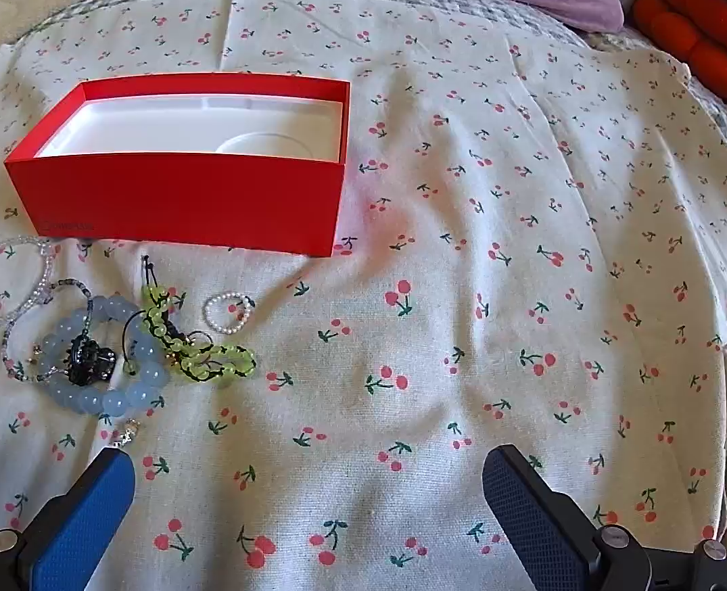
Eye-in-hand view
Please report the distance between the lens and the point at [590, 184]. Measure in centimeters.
Approximately 28.0cm

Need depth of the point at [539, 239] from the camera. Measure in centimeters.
Approximately 23.9cm

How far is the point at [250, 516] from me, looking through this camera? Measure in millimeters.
Approximately 131mm

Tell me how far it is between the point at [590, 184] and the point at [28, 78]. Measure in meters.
Approximately 0.512m

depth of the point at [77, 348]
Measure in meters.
Approximately 0.158m

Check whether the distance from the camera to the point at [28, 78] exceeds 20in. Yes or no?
No

